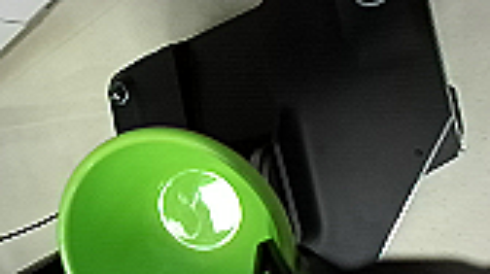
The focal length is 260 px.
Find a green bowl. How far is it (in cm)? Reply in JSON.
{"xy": [170, 208], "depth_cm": 17.5}
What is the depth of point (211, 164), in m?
0.16
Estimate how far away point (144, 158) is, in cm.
15.5
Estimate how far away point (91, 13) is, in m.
0.98
